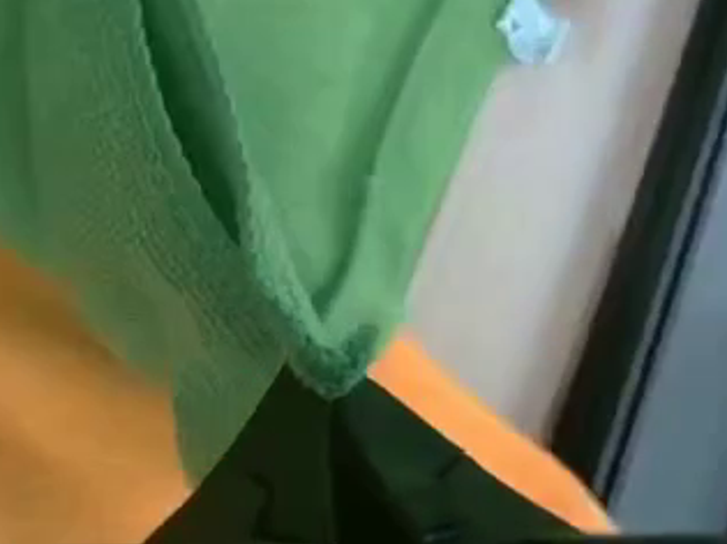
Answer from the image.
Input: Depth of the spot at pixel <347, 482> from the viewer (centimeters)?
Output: about 8.3cm
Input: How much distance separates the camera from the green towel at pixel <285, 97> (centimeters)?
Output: about 17.5cm
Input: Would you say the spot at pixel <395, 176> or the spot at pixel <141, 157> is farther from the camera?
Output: the spot at pixel <395, 176>
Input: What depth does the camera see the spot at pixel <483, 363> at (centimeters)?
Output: about 25.8cm
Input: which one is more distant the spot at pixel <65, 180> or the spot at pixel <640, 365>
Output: the spot at pixel <640, 365>
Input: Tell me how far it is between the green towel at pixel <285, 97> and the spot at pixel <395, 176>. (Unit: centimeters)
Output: about 4.2cm
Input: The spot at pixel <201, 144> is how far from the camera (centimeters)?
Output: about 11.0cm
